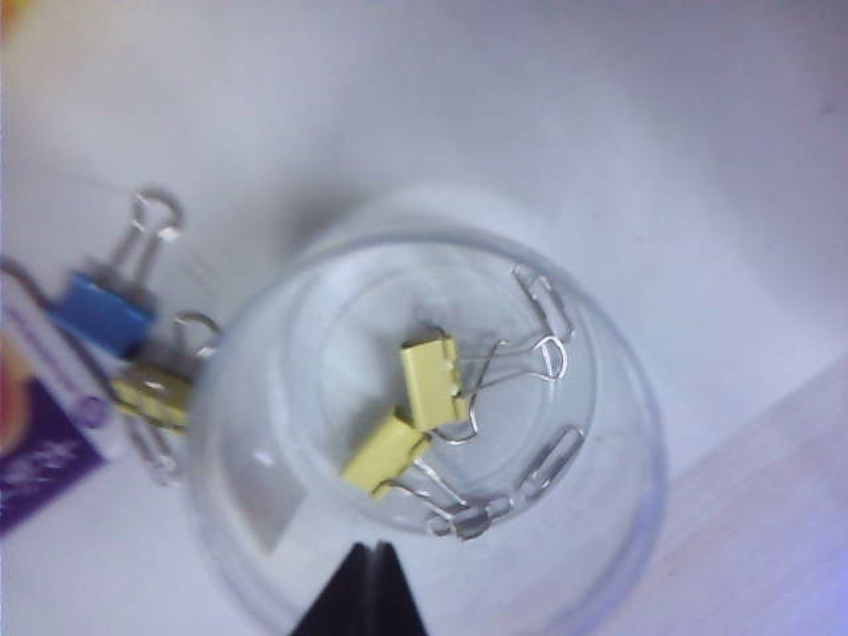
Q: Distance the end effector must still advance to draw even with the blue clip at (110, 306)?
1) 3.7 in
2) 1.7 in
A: 1)
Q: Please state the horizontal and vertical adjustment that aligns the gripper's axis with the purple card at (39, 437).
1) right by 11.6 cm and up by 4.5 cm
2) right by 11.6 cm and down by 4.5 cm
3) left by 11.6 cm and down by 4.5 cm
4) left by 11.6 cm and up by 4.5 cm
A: 3)
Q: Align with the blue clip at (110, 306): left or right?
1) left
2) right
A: 1)
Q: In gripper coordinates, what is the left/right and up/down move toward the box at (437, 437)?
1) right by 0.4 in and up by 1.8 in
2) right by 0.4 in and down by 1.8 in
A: 2)
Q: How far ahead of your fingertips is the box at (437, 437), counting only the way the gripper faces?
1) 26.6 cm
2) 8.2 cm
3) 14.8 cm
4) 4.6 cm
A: 2)
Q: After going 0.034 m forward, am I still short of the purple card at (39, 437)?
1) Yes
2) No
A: 1)
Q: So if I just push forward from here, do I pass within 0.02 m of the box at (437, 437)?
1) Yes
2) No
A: 2)
